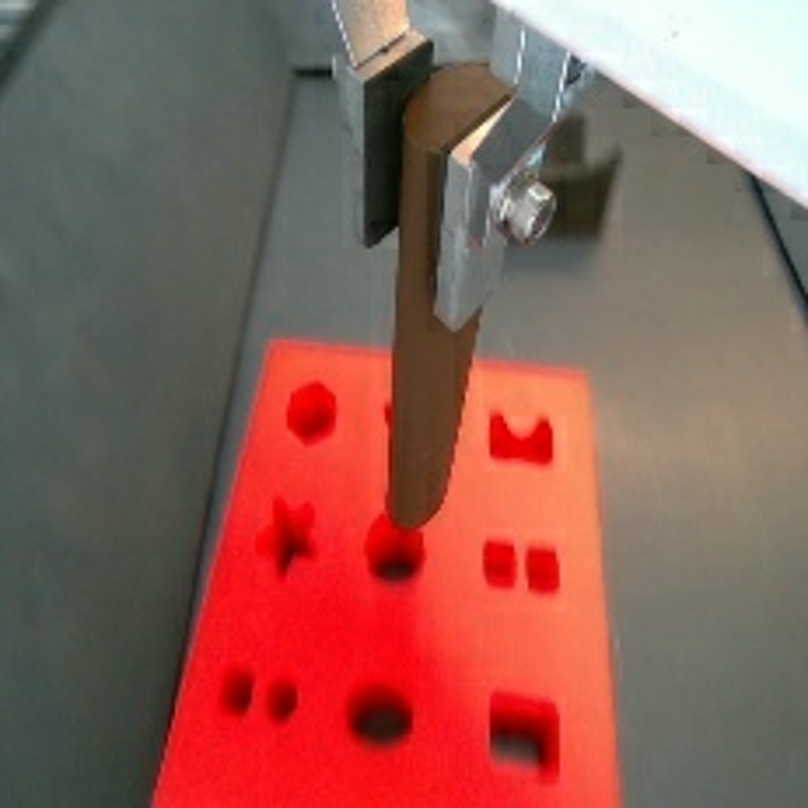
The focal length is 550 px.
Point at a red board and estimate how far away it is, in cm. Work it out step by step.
Position in the image: (341, 655)
Edges: (215, 575), (599, 575)
Size in the image = 599 - 215 = 384 px
Physical size ≈ 22.6 cm
Distance from the camera = focal length × physical size / size in the image = 550 × 22.6 / 384 = 32.4 cm
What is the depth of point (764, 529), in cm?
37.9
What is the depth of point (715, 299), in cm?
48.0
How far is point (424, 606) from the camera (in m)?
0.312
